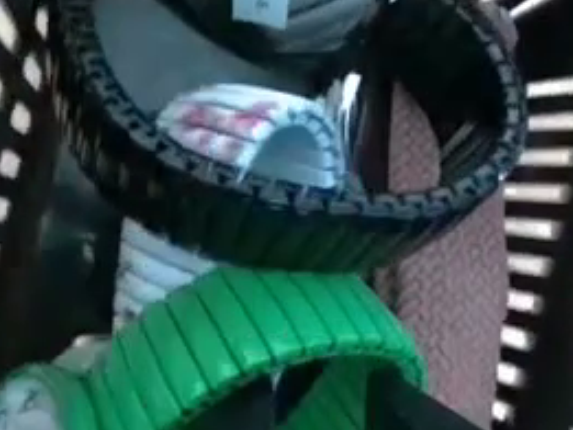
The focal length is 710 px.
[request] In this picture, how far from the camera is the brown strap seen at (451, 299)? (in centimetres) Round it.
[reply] around 12 cm
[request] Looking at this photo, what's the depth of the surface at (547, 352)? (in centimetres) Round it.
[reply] around 13 cm
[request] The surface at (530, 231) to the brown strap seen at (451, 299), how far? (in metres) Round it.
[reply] around 0.03 m
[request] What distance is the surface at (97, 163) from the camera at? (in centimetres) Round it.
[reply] around 9 cm
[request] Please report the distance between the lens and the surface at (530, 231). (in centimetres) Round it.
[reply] around 14 cm
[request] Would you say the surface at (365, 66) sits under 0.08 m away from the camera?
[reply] nope
